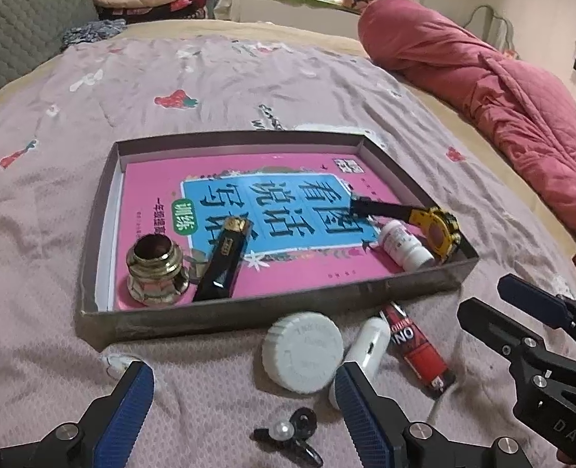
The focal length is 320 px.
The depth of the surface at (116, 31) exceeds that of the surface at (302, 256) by 81.1 centimeters.
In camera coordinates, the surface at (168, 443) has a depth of 13.4 centimeters.
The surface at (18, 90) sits 46.8 centimeters from the camera.
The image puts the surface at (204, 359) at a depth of 17.8 centimeters.
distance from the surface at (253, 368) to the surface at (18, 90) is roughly 75.2 centimeters
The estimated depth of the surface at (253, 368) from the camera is 18.3 centimeters.
